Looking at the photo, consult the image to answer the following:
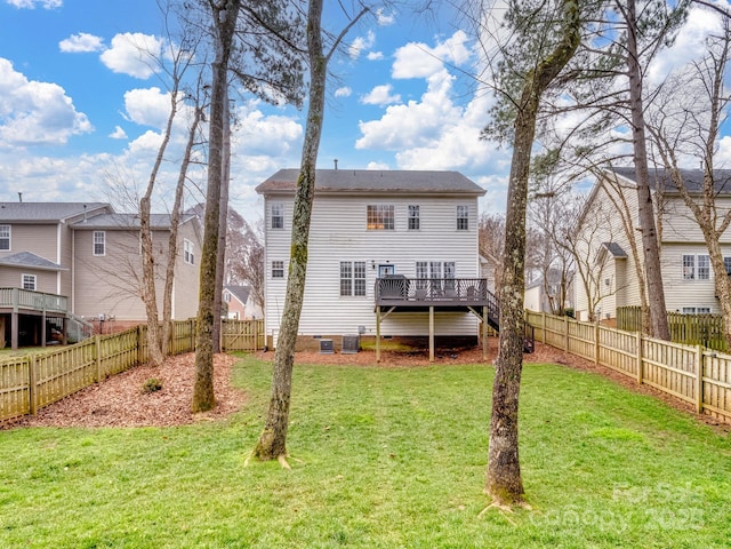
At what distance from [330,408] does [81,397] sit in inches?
222

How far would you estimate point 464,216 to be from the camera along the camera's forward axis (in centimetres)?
1681

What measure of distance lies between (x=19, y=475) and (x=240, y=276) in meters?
30.4

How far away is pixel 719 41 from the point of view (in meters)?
9.88

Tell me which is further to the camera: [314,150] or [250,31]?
[250,31]

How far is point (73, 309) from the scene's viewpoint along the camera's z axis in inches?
838

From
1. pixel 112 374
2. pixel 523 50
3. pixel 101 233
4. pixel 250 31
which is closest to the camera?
pixel 523 50

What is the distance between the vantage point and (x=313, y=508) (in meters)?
3.93

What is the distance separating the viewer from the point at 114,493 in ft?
14.1

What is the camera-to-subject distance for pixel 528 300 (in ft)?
153

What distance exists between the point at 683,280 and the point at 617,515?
781 inches

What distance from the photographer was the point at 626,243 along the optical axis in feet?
67.6

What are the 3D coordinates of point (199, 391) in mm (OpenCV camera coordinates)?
(-3266, 2301, 8047)

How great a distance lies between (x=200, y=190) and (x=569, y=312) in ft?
76.1

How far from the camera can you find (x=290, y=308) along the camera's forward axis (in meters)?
5.52

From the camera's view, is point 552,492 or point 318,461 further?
point 318,461

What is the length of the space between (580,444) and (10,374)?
31.8 ft

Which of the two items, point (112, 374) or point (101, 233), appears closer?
point (112, 374)

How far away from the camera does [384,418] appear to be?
7.59 meters

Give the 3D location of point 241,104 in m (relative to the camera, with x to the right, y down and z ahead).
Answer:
(-4.21, -5.77, 13.92)

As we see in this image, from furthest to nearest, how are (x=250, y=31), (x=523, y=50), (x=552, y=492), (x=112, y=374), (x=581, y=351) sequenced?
(x=581, y=351) > (x=112, y=374) > (x=250, y=31) > (x=523, y=50) > (x=552, y=492)

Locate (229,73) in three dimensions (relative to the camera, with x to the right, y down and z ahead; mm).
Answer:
(-3808, -5592, 11422)

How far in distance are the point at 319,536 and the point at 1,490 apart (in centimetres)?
371
